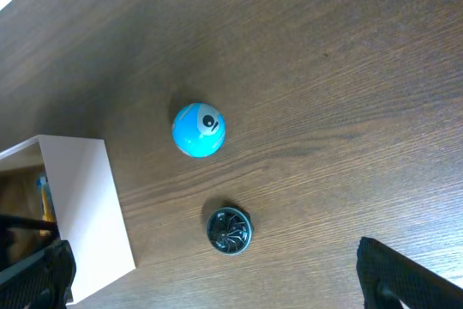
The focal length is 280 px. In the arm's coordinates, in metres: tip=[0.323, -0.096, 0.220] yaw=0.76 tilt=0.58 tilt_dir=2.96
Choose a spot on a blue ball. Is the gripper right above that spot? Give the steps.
Blue ball: at (198, 129)
Spot straight below the gripper: (283, 190)
Error right in the image ≈ -0.079 m
Error up in the image ≈ 0.065 m
Image right, in the arm's axes = (cos(yaw), sin(yaw)) = (cos(0.76), sin(0.76)) = (0.725, 0.689)
Image up, in the arm's axes = (-sin(yaw), cos(yaw)) = (-0.689, 0.725)
Move = error right * image right + error up * image up = -0.079 * (0.725, 0.689) + 0.065 * (-0.689, 0.725) = (-0.102, -0.007) m
New position = tip + move = (0.323, -0.096) + (-0.102, -0.007) = (0.221, -0.103) m
Length of the move = sqrt((-0.102)^2 + (-0.007)^2) = 0.102 m
Lined up (within 0.02 m)? 0.102 >= 0.02, so no
